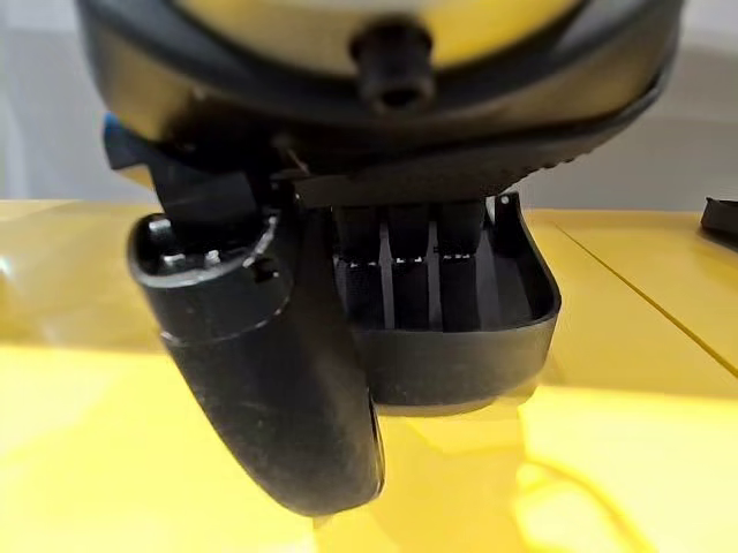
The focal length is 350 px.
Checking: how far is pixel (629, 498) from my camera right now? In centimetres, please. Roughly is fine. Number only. 11
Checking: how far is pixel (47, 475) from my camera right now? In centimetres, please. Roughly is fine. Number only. 11
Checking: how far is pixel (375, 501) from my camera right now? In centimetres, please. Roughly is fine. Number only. 11
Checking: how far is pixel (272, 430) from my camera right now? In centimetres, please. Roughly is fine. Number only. 6
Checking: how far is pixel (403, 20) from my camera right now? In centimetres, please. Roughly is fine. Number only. 4
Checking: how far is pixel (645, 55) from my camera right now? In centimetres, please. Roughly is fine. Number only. 5
